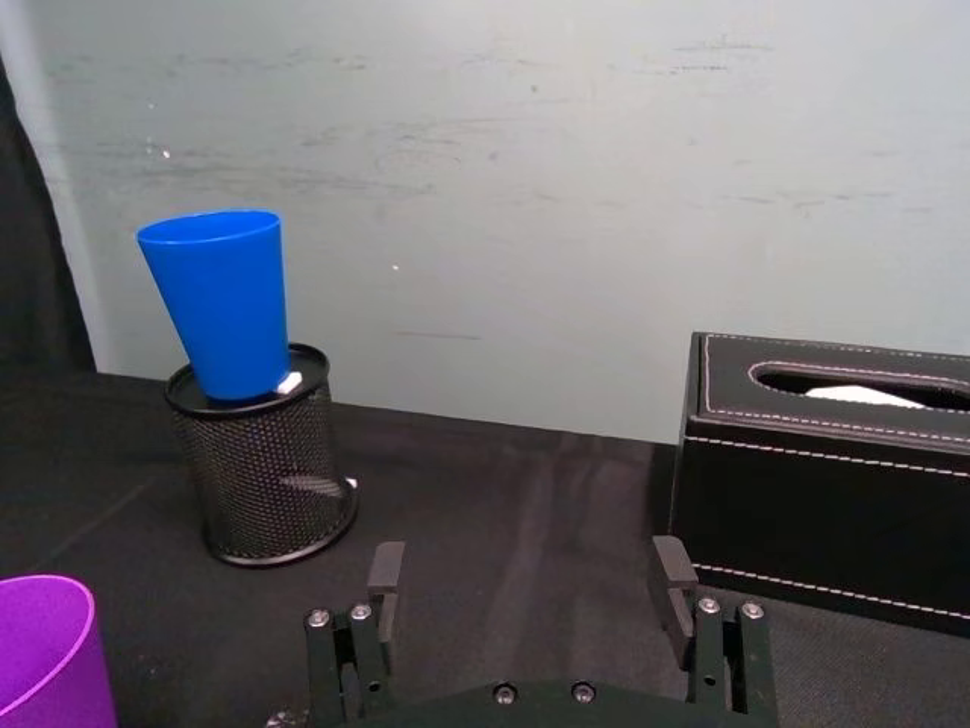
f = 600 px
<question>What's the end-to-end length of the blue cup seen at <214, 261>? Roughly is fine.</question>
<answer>roughly 0.09 meters</answer>
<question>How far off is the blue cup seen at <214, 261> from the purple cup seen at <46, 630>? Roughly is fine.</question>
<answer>roughly 0.15 meters</answer>
